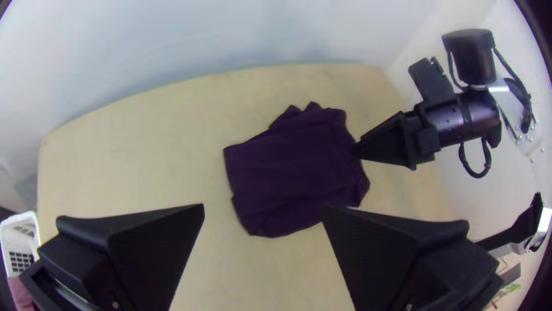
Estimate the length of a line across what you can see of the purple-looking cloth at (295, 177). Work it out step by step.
Real size ≈ 22.8 cm
Opposite edges: (275, 120), (312, 225)
Size in the image = √((312 − 275)² + (225 − 120)²) = 111 px
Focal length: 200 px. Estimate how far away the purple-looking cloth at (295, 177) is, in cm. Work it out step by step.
Distance = focal length × real size / size in the image = 200 × 22.8 / 111 = 41.1 cm
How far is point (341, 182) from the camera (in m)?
0.385
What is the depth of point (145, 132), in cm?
37.7
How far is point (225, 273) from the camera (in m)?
0.305
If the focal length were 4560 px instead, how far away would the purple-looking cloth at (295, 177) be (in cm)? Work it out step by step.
Distance = focal length × real size / size in the image = 4560 × 22.8 / 111 = 936.6 cm
